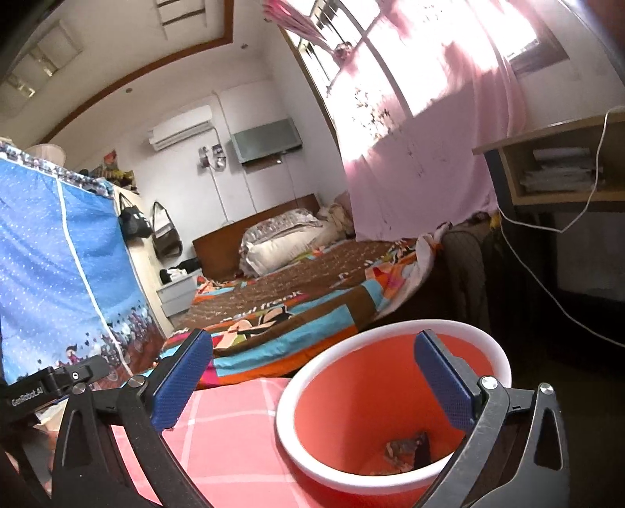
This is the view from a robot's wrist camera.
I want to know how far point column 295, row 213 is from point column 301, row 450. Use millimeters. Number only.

2092

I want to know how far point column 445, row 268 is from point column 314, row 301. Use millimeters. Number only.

458

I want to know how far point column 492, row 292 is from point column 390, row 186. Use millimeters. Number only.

983

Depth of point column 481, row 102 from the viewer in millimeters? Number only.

552

